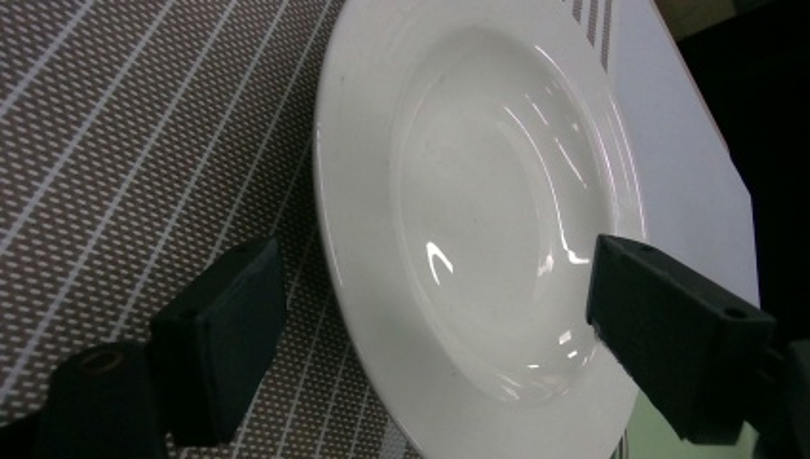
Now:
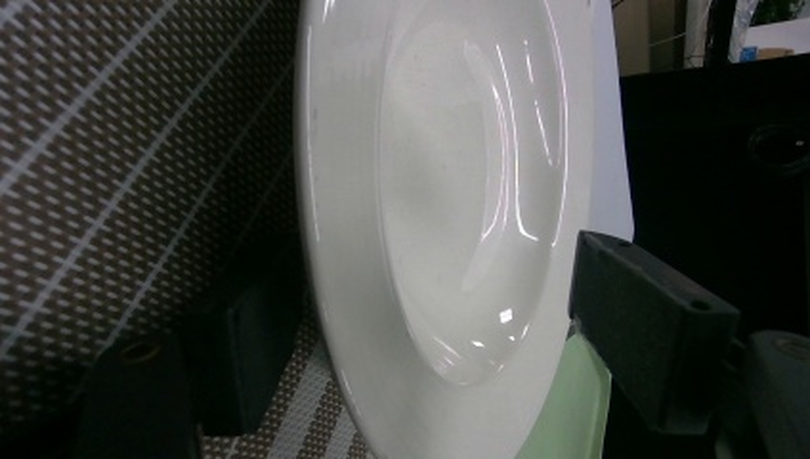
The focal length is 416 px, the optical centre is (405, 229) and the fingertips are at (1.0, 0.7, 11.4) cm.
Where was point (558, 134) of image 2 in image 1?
[592, 159]
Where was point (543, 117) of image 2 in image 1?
[568, 151]
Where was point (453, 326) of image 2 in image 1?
[508, 353]
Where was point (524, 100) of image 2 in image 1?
[546, 141]
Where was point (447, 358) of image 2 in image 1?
[506, 387]
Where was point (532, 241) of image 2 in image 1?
[583, 265]
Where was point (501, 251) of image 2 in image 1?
[553, 280]
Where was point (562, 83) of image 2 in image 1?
[586, 115]
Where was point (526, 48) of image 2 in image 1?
[529, 100]
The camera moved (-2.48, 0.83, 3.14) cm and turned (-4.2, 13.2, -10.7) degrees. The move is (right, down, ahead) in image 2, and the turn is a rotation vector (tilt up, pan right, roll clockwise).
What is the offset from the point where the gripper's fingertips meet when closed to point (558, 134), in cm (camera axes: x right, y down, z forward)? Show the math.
In image 1: (592, 159)
Lens distortion: small
Corrected for the turn = (592, 159) rotated by (4.2, -13.2, 10.7) degrees = (499, 159)
Shift in x = 499 - 558 = -59 px
Pixels from centre = 499 - 405 = 94 px
Depth = (focal length * move right - pixels from centre * move ahead) / shift = (416 * (-2.48) - 94 * 3.14) / (-59) = (-1031.68 - 295.16) / (-59) = -1326.84 / (-59) = 22.5 cm
Right of the camera = (x - centre x) * depth / focal length = (558 - 405) * 22.5 / 416 = 8.3 cm
Down from the camera = (y - centre y) * depth / focal length = (134 - 229) * 22.5 / 416 = -5.1 cm
From the fingertips = (right, down, depth) - fingertips = (8.3, -5.1, 22.5) - (1.0, 0.7, 11.4) = (7.3, -5.8, 11.1) cm
Between the fingers? no
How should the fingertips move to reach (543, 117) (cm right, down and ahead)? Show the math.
In image 1: (568, 151)
Lens distortion: small
Corrected for the turn = (568, 151) rotated by (4.2, -13.2, 10.7) degrees = (480, 147)
Shift in x = 480 - 543 = -63 px
Pixels from centre = 480 - 405 = 75 px
Depth = (focal length * move right - pixels from centre * move ahead) / shift = (416 * (-2.48) - 75 * 3.14) / (-63) = (-1031.68 - 235.5) / (-63) = -1267.18 / (-63) = 20.1 cm
Right of the camera = (x - centre x) * depth / focal length = (543 - 405) * 20.1 / 416 = 6.7 cm
Down from the camera = (y - centre y) * depth / focal length = (117 - 229) * 20.1 / 416 = -5.4 cm
From the fingertips = (right, down, depth) - fingertips = (6.7, -5.4, 20.1) - (1.0, 0.7, 11.4) = (5.7, -6.1, 8.7) cm
Between the fingers? no
